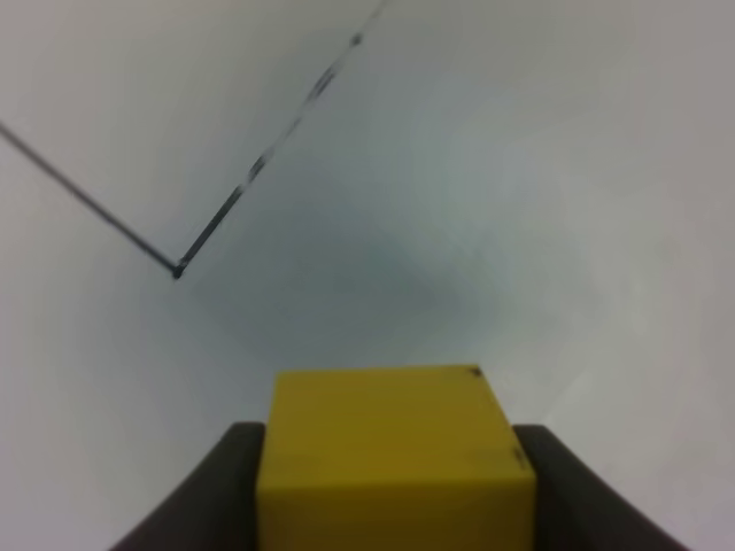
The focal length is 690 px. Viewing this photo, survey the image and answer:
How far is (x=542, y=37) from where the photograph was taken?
9.31 inches

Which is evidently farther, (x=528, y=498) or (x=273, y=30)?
(x=273, y=30)

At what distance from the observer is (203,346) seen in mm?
247

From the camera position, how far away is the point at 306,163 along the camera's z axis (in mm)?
241

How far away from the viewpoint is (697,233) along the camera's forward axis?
24.1cm

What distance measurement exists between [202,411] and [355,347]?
0.059 metres

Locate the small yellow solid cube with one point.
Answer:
[392,455]

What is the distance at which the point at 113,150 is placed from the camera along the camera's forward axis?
24.2 centimetres

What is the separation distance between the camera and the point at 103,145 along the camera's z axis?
242 mm

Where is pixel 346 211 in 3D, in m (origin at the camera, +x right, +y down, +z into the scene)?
(-0.010, -0.024, 0.242)

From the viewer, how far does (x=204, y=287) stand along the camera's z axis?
245 millimetres

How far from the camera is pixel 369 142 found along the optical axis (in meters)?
0.240

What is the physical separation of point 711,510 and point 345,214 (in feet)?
0.546

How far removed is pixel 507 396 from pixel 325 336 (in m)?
0.068

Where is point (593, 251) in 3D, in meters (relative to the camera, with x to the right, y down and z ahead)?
(0.076, -0.010, 0.242)

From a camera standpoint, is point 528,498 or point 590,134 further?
point 590,134

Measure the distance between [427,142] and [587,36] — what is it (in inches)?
2.51
